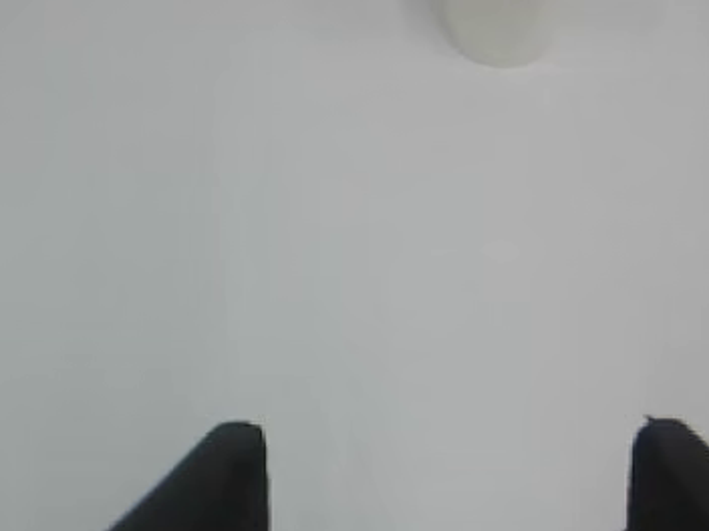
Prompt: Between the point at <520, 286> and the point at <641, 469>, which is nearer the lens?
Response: the point at <641, 469>

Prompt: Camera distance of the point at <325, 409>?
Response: 390 millimeters

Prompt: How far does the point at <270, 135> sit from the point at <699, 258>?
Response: 205 millimeters

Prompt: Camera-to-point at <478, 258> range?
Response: 429 millimeters

